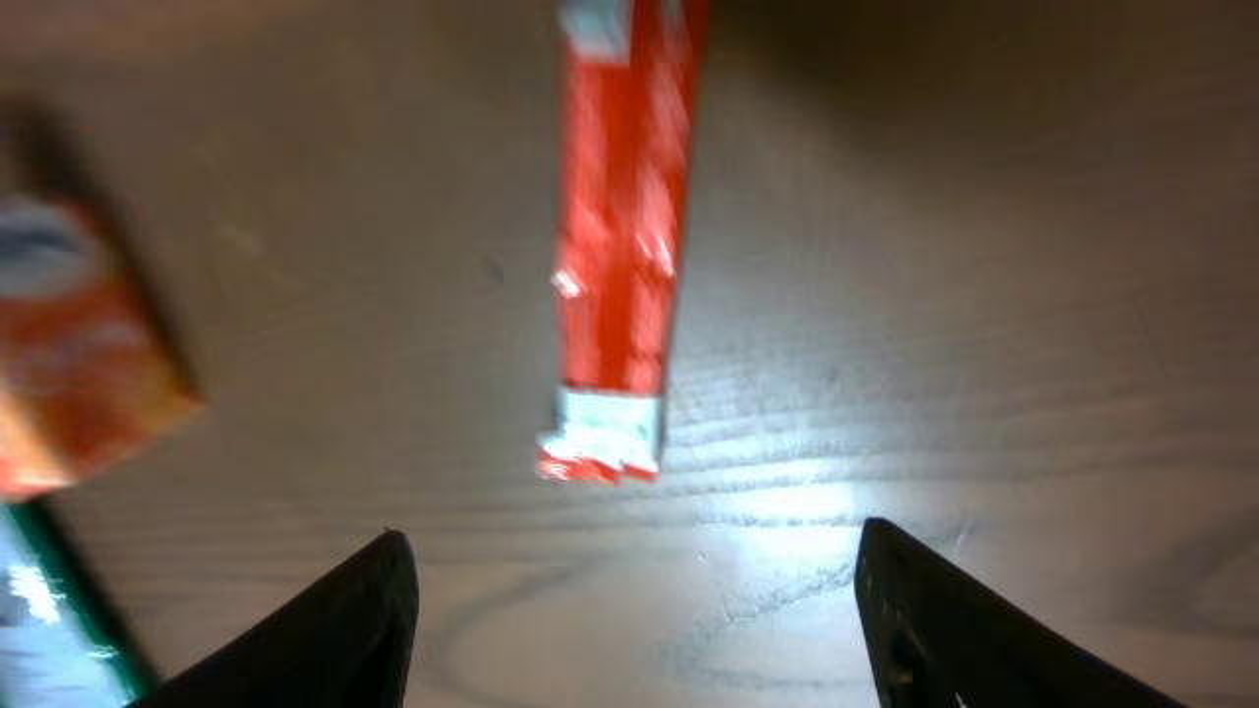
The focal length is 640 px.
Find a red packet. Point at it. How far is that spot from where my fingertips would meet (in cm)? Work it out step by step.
Where the fingertips would meet: pixel (622, 585), depth ≈ 9.5 cm
Red packet: pixel (636, 38), depth ≈ 13.6 cm
Ahead = object depth - fingertip depth = 13.6 - 9.5 = 4.1 cm
Right of the fingertips ≈ 0.3 cm
Down from the fingertips ≈ -10.2 cm
Distance = sqrt(ahead^2 + right^2 + down^2) = sqrt(4.1^2 + 0.3^2 + (-10.2)^2) = 11.0 cm
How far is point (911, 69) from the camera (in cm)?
13.7
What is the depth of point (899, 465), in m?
0.172
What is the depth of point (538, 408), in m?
0.187
